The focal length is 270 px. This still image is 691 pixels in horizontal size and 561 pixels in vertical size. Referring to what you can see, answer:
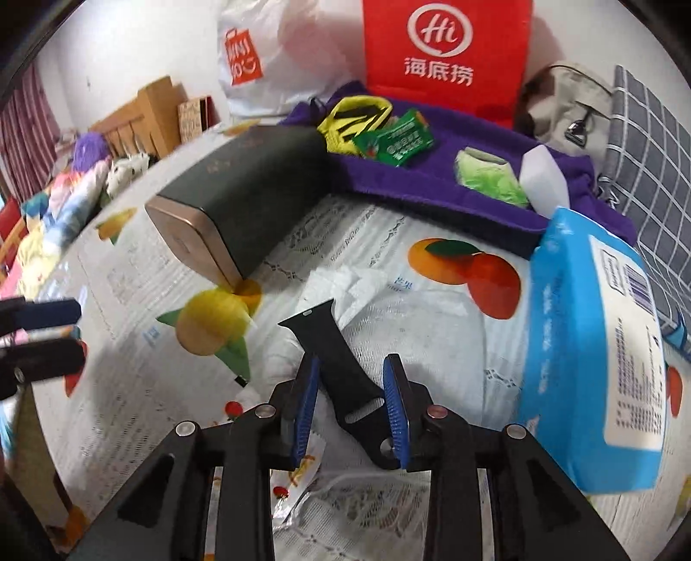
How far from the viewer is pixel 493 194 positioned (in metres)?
0.177

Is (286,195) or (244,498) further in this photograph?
(286,195)

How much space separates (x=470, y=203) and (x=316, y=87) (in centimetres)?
31.9

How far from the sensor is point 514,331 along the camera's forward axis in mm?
142

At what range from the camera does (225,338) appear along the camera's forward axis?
14.5 cm

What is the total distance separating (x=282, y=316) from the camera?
15.3cm

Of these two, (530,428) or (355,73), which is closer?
(530,428)

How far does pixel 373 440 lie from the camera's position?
11.1 centimetres

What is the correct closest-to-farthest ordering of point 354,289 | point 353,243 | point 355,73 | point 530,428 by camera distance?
point 530,428 → point 354,289 → point 353,243 → point 355,73

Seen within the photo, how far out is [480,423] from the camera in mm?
113

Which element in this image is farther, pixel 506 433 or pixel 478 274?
pixel 478 274

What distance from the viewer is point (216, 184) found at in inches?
5.15

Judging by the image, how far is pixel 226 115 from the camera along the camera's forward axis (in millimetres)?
592

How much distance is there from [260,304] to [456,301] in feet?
0.396

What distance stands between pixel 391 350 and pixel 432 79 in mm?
355

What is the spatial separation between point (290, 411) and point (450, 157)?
28.9 centimetres

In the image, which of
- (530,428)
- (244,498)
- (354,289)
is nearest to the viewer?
(244,498)

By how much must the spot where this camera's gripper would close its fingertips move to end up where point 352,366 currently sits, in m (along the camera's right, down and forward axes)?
(-0.001, 0.000, 0.002)

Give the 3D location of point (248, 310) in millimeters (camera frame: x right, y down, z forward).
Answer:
(-64, 10, 156)

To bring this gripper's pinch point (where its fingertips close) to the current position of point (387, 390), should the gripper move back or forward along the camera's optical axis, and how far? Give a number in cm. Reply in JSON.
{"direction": "back", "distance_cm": 2.2}

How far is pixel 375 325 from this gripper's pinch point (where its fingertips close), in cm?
2.9

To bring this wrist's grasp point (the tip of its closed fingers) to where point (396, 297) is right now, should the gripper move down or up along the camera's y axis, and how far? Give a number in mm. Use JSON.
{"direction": "up", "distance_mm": 34}

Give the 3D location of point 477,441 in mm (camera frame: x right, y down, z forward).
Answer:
(39, 45, 66)

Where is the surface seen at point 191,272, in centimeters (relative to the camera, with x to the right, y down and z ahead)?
(-12.2, -1.6, 17.6)

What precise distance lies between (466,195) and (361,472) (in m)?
0.174

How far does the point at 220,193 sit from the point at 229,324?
78mm

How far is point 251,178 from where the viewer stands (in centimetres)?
13.5
